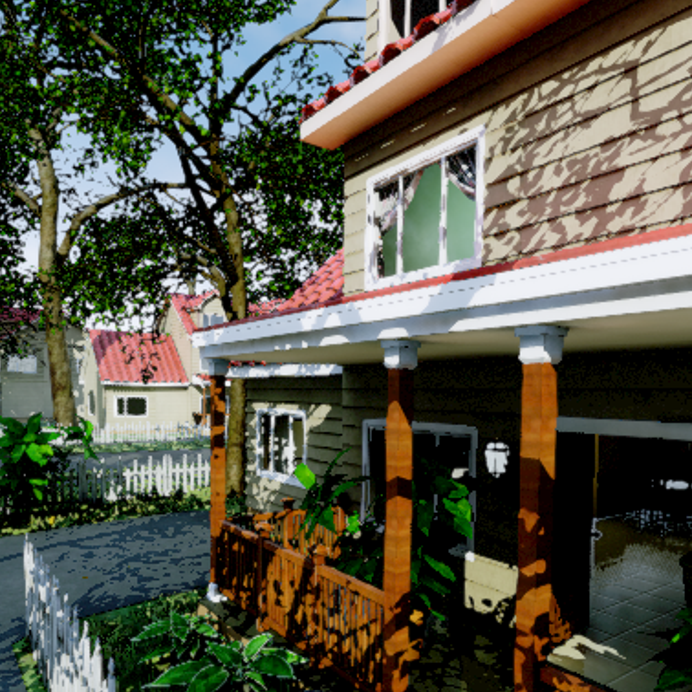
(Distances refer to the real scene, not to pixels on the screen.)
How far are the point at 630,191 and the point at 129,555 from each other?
9.20 meters

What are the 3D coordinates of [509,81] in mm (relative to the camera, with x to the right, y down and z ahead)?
(1582, -2451, 5856)

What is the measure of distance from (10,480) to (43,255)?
78.3ft

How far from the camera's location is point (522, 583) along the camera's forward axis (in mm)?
3011

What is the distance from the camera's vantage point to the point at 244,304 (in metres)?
15.5

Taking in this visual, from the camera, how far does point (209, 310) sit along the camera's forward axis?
40221mm

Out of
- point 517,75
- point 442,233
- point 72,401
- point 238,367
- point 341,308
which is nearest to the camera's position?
point 341,308

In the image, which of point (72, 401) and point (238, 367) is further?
point (72, 401)

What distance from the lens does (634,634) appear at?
5.41m

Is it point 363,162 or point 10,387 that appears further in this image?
point 10,387

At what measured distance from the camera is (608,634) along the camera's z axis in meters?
5.43

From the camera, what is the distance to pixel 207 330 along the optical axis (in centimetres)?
648

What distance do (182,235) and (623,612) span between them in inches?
479

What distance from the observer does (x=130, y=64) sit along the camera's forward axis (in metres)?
10.3

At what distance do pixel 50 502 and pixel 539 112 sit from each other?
13.3m

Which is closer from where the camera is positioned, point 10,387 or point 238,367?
point 238,367

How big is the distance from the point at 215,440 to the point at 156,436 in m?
29.4

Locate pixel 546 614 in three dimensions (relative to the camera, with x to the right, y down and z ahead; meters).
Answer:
(1.11, 1.48, 2.98)

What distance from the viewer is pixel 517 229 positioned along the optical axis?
222 inches

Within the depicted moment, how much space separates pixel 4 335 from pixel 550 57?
174 feet

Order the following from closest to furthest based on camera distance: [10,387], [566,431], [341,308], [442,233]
[341,308] < [566,431] < [442,233] < [10,387]

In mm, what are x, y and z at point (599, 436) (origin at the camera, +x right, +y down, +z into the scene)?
(5045, 1824, 11099)

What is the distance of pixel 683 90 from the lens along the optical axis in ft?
14.5
